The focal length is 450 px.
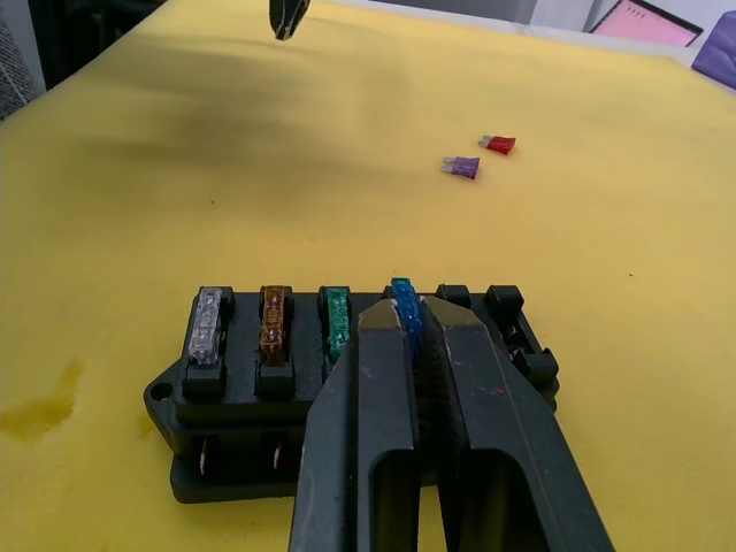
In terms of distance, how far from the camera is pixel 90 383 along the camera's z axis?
0.12 m

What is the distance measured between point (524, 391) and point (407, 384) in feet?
0.06

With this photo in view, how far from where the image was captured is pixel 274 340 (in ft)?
0.37

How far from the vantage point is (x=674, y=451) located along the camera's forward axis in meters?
0.12

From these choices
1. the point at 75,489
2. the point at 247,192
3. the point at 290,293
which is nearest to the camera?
the point at 75,489

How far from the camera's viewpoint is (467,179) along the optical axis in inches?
8.83

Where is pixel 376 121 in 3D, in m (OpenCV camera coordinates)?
(0.004, -0.084, 0.260)

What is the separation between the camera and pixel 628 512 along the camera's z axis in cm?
10.9

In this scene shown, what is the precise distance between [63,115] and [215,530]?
0.21m

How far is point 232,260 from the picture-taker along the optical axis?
160 mm

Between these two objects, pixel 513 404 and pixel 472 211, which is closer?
pixel 513 404

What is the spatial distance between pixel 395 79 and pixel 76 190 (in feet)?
0.70

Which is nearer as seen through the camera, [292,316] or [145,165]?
[292,316]

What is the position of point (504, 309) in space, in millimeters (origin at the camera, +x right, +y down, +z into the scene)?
(39, 12, 132)

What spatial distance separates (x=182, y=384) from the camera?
0.332 feet

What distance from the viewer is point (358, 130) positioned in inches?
9.78

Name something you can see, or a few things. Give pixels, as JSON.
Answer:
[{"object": "blue fuse", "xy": [401, 297]}]

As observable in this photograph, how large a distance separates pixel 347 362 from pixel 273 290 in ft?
0.18
